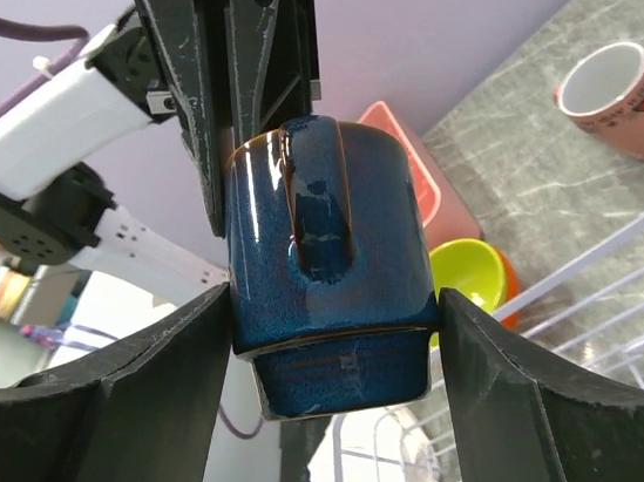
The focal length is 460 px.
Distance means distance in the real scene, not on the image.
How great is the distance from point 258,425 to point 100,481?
68.3cm

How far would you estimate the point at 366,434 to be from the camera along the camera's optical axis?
1.598ft

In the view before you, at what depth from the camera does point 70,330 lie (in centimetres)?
250.7

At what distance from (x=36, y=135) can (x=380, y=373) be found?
0.352 metres

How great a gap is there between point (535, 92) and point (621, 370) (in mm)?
346

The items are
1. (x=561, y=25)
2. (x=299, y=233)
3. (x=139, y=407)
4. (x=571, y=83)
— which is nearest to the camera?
(x=139, y=407)

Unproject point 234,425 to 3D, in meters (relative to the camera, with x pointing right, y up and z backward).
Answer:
(-0.145, -0.305, -0.773)

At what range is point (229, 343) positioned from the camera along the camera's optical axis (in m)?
0.139

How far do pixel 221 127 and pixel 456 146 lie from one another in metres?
0.517

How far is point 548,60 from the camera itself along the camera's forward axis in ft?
1.774

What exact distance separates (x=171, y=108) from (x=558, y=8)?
614 millimetres

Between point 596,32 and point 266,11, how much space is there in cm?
49.4

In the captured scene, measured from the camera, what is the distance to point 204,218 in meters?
0.873

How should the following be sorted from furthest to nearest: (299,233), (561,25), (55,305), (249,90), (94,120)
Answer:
(55,305)
(561,25)
(94,120)
(249,90)
(299,233)

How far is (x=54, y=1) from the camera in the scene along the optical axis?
0.610m

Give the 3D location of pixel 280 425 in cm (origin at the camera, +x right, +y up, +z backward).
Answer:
(-5.7, -26.0, -65.6)

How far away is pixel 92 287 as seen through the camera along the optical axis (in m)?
2.698

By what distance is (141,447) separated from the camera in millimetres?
85

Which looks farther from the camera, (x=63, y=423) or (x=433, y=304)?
(x=433, y=304)

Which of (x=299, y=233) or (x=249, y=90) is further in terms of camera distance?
(x=249, y=90)

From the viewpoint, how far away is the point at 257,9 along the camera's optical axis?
157 millimetres

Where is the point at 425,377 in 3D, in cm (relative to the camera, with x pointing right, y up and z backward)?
(2.8, -3.7, -12.5)

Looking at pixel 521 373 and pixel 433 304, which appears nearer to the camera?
pixel 521 373
